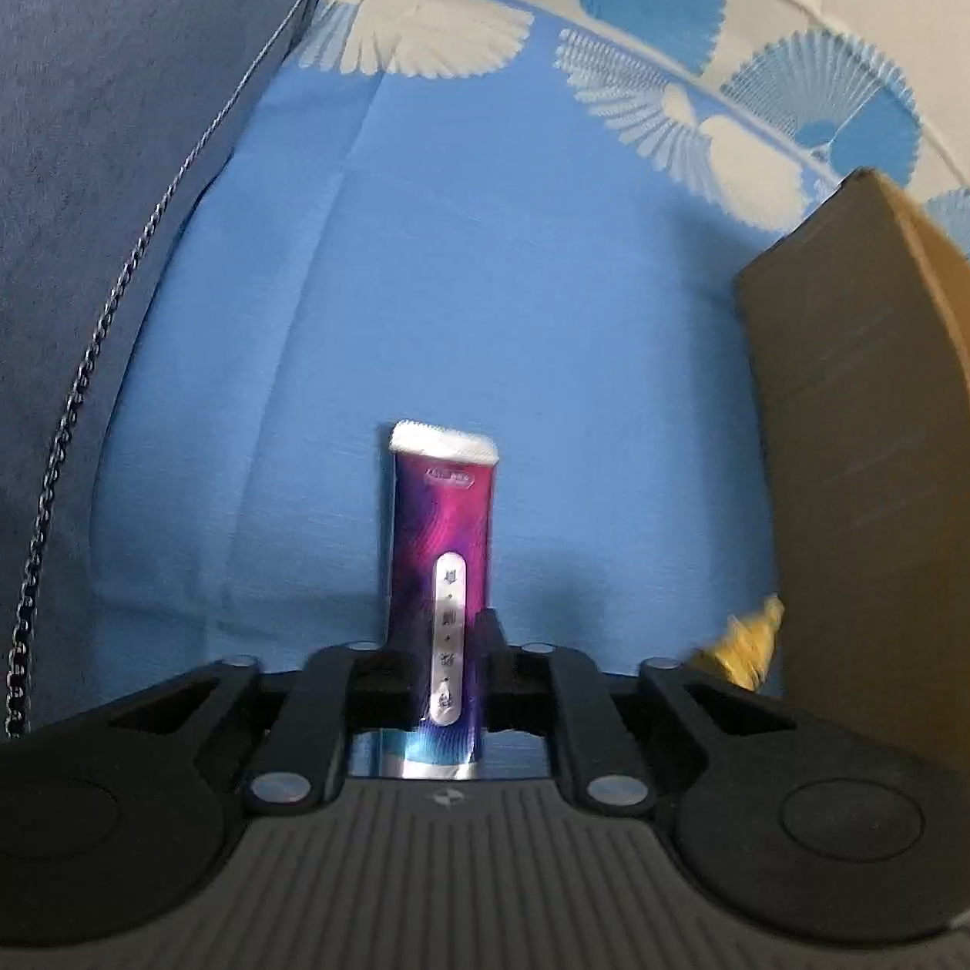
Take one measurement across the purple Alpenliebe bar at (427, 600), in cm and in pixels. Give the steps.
Real size ≈ 3.3 cm
Opposite edges: (390, 599), (486, 602)
Apparent size = sqrt((486 - 390)^2 + (602 - 599)^2) = 96 px
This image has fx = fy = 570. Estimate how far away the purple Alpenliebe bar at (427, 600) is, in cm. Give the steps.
Distance = focal length * real size / apparent size = 570 * 3.3 / 96 = 19.6 cm
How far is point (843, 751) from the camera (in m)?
0.058
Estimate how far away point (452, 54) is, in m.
0.336
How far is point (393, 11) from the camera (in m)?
0.330
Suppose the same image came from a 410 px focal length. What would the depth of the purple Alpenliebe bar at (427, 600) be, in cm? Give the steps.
Distance = focal length * real size / apparent size = 410 * 3.3 / 96 = 14.1 cm
